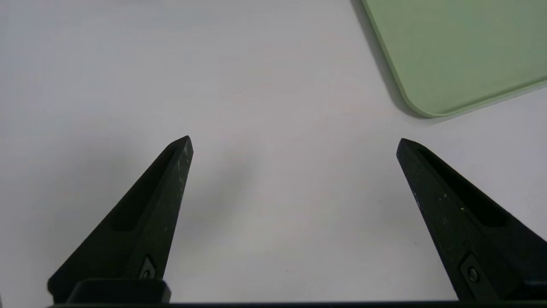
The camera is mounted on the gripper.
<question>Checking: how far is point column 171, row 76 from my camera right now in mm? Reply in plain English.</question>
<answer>The camera is separated from point column 171, row 76 by 286 millimetres.</answer>
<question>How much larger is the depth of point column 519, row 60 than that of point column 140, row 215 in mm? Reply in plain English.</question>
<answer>Seen from the camera, point column 519, row 60 lies further off than point column 140, row 215 by about 203 millimetres.</answer>
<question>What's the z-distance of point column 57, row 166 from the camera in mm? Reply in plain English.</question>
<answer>The picture puts point column 57, row 166 at a depth of 271 millimetres.</answer>
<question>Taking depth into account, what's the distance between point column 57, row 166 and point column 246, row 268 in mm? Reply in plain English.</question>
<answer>Taking depth into account, point column 57, row 166 and point column 246, row 268 are 213 millimetres apart.</answer>
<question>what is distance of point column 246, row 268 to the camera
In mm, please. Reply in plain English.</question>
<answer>The depth of point column 246, row 268 is 254 millimetres.</answer>
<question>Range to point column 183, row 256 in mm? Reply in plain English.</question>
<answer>The scene depth at point column 183, row 256 is 256 millimetres.</answer>
